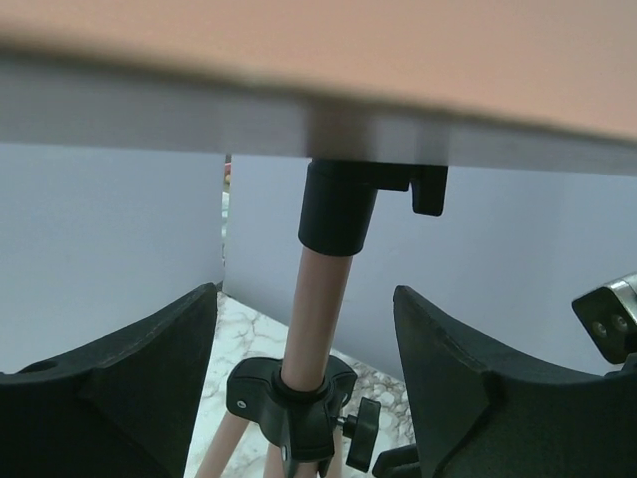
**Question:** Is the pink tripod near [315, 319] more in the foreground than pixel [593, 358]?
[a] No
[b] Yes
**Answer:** b

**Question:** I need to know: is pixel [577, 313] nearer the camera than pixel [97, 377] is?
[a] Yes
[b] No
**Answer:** b

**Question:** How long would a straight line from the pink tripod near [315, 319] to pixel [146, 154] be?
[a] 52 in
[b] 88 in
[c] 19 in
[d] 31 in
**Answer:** c

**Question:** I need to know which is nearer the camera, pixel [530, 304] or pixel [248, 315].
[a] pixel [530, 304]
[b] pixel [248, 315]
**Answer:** a

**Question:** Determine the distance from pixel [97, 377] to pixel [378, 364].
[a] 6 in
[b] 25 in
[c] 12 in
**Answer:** b

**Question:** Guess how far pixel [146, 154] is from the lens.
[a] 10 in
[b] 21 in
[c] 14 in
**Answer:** b

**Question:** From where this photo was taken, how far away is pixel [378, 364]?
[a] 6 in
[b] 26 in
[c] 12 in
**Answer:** b

